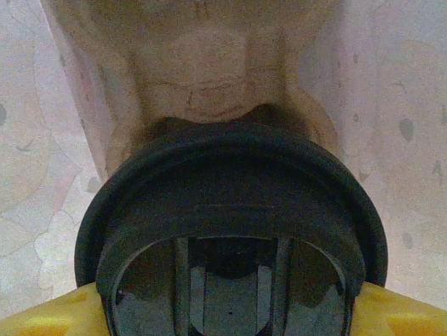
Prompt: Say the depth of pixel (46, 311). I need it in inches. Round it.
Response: 3 inches.

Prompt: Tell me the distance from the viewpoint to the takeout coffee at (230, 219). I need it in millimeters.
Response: About 68 millimeters from the camera.

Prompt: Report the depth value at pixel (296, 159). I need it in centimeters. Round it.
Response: Estimated at 8 centimeters.

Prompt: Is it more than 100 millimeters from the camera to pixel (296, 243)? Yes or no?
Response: no

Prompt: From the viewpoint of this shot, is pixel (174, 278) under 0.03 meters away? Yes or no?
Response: no

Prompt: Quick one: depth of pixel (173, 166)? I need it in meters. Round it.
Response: Approximately 0.08 meters.

